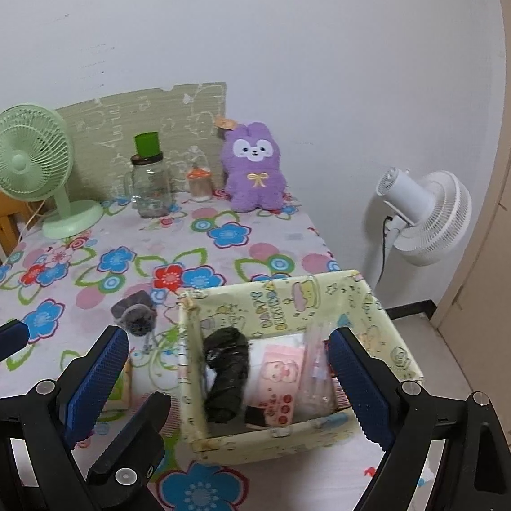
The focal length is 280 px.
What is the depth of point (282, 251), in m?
0.486
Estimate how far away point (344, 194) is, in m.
0.768
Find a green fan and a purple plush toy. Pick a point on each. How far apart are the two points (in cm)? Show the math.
Green fan: pixel (28, 146), depth ≈ 39.3 cm
Purple plush toy: pixel (251, 153), depth ≈ 58.3 cm
Offset in the image plane ≈ 42.7 cm
Depth offset = 58.3 - 39.3 = 19.0 cm
Total distance = √(offset in the image plane² + depth offset²) = √(42.7² + 19.0²) = 46.7 cm
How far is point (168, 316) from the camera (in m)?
0.373
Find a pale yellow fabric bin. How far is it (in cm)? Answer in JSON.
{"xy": [275, 307], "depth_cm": 29.0}
